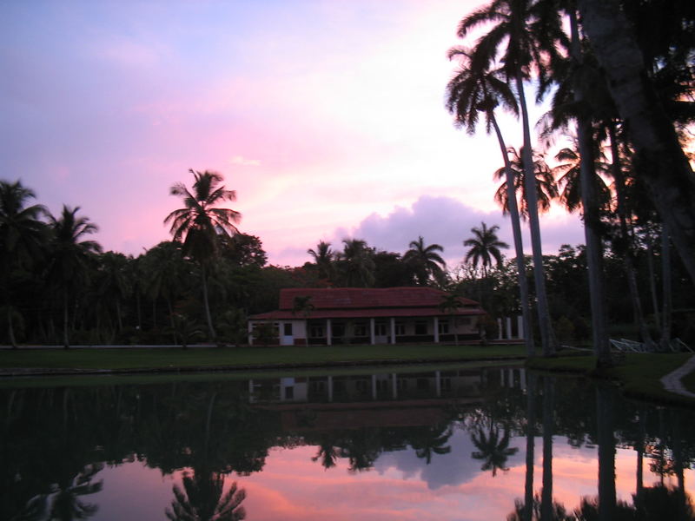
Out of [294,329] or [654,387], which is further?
[294,329]

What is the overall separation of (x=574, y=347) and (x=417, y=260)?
32729 mm

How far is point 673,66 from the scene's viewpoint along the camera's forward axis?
39.9 feet

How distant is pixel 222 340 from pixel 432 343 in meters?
15.5

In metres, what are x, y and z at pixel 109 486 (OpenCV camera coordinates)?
(-2.73, 2.60, 7.06)

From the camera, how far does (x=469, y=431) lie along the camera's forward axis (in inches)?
396

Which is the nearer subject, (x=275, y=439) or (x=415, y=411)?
(x=275, y=439)

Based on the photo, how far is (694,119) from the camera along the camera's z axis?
12148 millimetres

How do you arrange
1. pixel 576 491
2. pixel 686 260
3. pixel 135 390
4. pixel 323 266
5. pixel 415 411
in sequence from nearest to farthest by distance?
pixel 576 491 < pixel 686 260 < pixel 415 411 < pixel 135 390 < pixel 323 266

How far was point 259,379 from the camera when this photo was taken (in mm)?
22734

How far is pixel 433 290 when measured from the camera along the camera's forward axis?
169 feet

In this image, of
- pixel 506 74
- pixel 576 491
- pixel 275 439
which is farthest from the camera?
pixel 506 74

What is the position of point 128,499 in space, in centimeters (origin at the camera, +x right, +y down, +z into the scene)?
(-233, 254, 654)

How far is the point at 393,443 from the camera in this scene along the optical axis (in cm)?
916

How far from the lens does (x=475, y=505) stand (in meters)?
6.01

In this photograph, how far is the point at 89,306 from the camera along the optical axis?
57250mm

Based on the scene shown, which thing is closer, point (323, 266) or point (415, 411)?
point (415, 411)

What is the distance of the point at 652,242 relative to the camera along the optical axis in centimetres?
3597

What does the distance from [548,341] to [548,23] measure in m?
12.3

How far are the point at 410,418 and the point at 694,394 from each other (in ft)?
18.7

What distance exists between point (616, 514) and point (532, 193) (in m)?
19.9

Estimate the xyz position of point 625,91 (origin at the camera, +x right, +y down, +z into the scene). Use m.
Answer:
(3.62, -2.20, 8.00)

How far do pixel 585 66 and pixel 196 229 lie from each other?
32.1 metres
